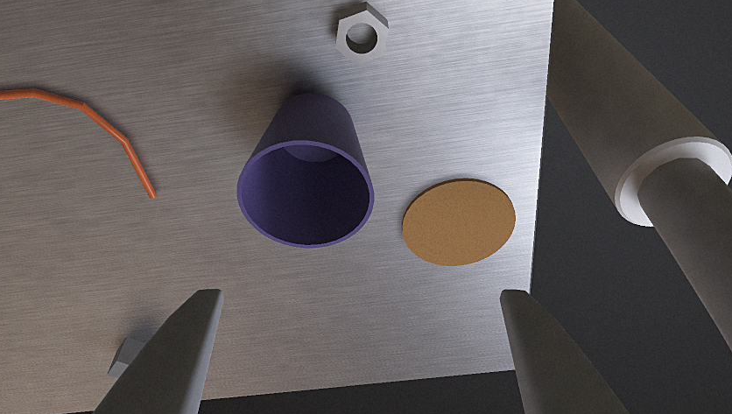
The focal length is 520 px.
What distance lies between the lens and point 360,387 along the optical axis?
1.87 meters

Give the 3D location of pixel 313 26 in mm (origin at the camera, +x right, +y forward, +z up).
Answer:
(-35, 347, 121)

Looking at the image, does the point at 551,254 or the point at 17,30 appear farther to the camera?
the point at 551,254

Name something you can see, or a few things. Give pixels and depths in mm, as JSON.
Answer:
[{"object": "cup", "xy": [307, 176], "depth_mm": 401}, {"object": "coaster", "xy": [458, 221], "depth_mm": 455}, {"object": "block", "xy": [124, 356], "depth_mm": 539}, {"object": "nut", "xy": [366, 48], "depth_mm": 348}]

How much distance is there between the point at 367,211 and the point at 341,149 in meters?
0.05

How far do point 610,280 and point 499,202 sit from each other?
1.27 m

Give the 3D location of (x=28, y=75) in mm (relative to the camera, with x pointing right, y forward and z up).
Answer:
(-238, 366, 93)

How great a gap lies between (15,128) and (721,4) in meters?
1.21

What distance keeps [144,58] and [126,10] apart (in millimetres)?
32

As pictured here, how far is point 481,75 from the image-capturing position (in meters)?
0.37

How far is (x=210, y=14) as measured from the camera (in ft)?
1.12

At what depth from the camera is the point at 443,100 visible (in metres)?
0.38

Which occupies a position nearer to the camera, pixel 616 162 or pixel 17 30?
pixel 17 30

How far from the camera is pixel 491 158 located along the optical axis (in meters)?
0.42

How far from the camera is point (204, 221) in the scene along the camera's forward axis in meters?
0.45

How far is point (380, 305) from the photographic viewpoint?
0.53 meters

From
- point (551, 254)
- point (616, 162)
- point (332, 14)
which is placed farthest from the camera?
point (551, 254)

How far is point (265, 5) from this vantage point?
13.31 inches
